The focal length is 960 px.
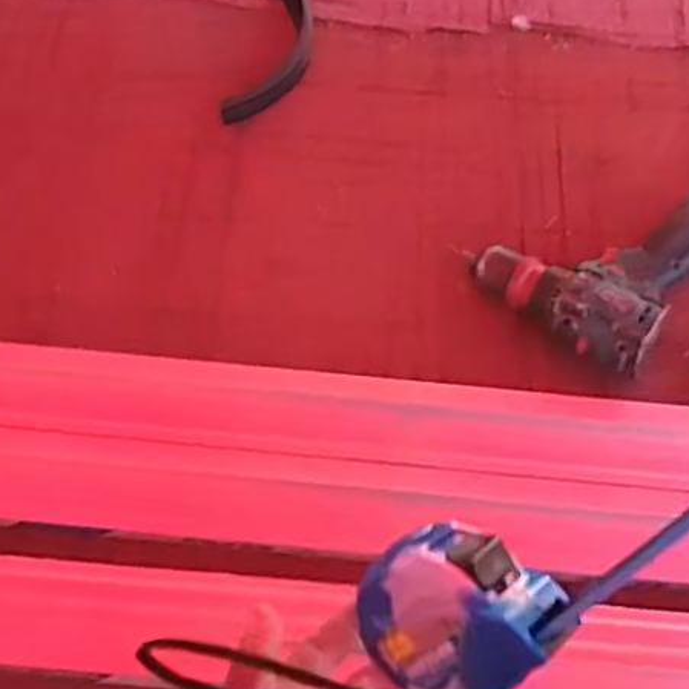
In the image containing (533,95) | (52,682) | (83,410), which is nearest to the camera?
(52,682)

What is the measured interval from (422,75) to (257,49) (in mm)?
160

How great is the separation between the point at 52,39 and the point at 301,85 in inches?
9.52

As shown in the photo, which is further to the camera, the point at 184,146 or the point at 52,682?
the point at 184,146

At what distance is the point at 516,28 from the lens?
943 mm

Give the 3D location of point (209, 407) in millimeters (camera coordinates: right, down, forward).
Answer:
(-101, 48, 734)

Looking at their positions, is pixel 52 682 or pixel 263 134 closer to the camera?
pixel 52 682

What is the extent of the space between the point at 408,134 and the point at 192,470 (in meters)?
0.370

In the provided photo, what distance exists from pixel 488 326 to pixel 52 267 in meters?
0.357

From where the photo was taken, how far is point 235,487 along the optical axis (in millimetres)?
705

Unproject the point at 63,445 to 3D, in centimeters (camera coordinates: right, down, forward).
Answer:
(-20.4, 7.4, 71.7)

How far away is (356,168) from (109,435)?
12.50 inches

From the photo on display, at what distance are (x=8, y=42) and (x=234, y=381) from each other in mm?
435

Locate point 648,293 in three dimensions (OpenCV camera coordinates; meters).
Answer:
(0.240, -0.040, 0.749)

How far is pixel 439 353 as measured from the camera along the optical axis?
30.20 inches

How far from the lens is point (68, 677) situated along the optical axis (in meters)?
0.645

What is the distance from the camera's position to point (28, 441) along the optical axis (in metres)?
0.719

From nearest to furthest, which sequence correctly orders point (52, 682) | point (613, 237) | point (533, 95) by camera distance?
point (52, 682), point (613, 237), point (533, 95)

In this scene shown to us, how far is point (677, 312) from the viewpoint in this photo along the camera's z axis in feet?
2.814

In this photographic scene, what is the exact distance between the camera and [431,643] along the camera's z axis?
1.139 feet

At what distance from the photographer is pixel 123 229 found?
0.813 m

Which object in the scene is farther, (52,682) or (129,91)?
(129,91)

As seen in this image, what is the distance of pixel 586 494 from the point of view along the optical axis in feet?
2.286
